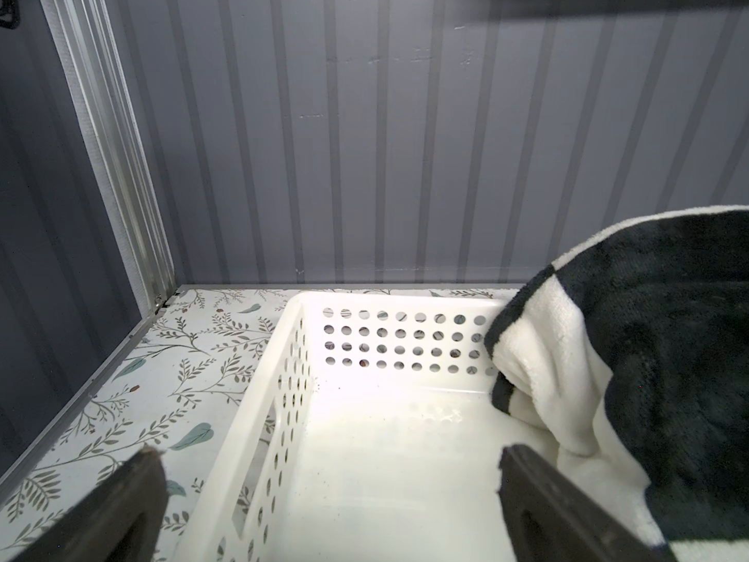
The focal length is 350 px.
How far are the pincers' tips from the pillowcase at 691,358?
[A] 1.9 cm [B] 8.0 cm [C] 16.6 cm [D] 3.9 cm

[C] 16.6 cm

